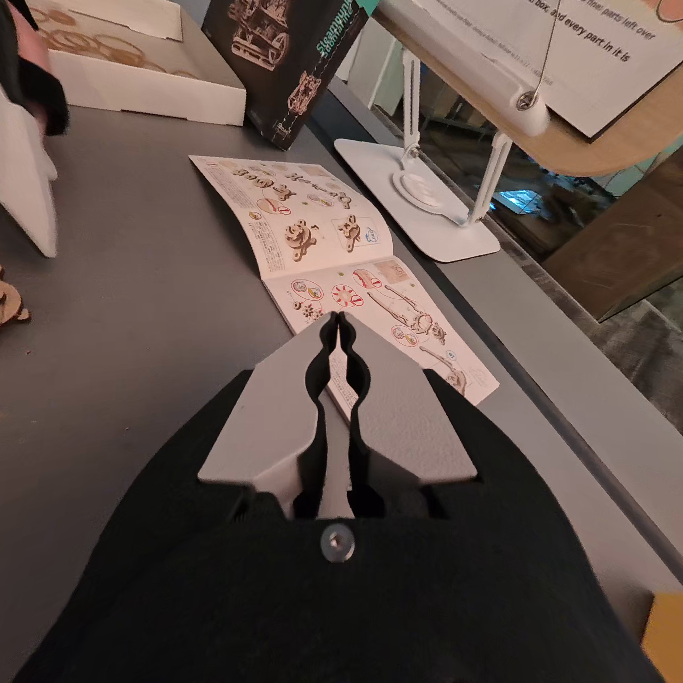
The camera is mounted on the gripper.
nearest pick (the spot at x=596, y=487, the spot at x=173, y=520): The spot at x=173, y=520.
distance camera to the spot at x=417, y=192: 36.7 centimetres.
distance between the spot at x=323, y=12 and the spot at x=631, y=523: 46.7 centimetres.
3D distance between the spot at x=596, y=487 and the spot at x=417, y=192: 34.7 centimetres.
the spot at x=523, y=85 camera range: 19.6 centimetres.
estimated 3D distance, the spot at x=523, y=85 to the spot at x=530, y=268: 243.3 centimetres.
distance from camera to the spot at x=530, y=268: 220.9 centimetres.
